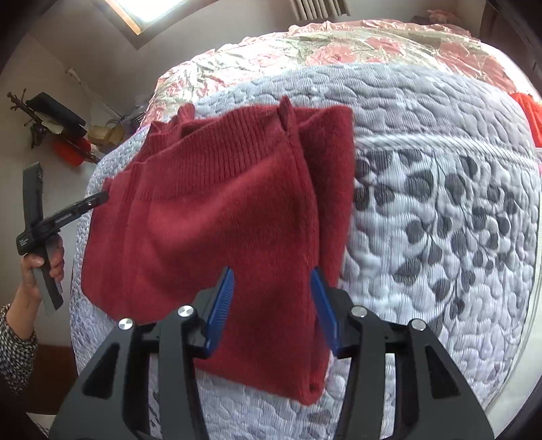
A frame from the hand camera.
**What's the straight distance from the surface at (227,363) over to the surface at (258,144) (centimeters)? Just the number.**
20.4

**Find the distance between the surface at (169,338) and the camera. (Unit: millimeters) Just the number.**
61

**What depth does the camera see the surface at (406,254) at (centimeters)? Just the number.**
13.6

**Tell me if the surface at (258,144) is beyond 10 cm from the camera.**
yes

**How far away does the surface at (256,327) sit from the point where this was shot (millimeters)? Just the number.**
156

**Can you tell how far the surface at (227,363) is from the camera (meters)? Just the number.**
0.161

